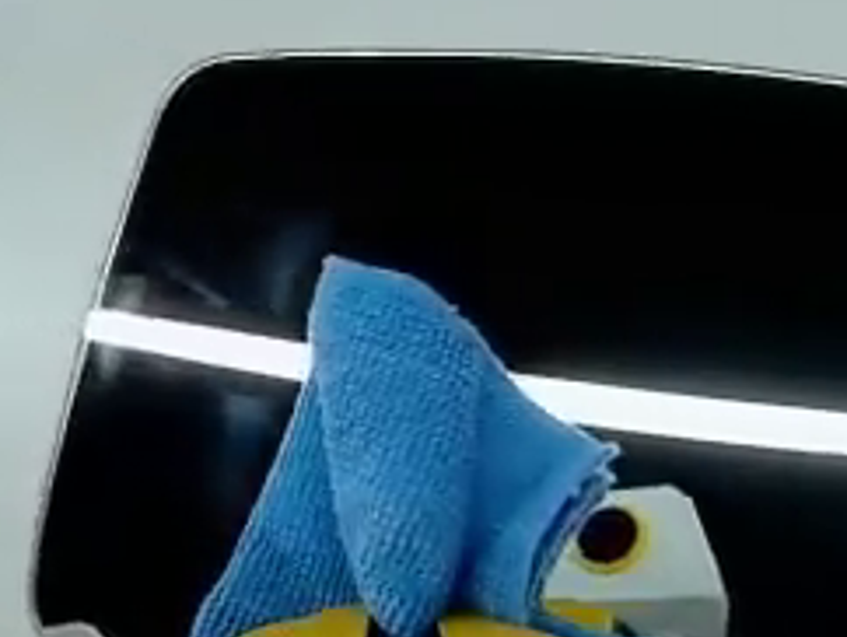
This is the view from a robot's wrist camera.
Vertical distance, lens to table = 15 centimeters.
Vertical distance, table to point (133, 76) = 0 centimeters.
